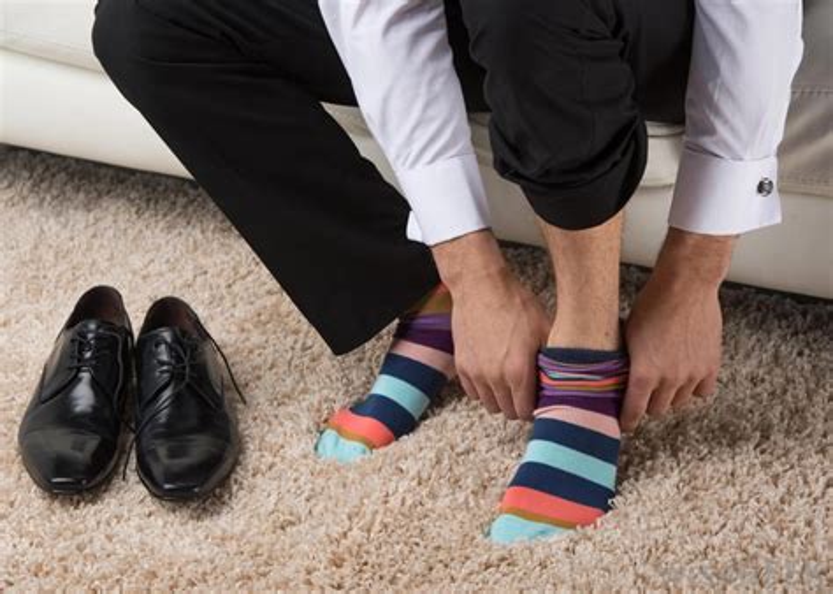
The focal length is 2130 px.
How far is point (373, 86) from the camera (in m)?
2.010
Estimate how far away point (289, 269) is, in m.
2.215
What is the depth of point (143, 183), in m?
2.801
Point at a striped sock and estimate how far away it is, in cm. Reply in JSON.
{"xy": [566, 447], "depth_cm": 205.3}
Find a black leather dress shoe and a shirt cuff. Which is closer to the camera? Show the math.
Black leather dress shoe: pixel (79, 398), depth ≈ 220.2 cm
Shirt cuff: pixel (724, 194), depth ≈ 197.0 cm
Compare the depths: 197.0 < 220.2
Closer: shirt cuff
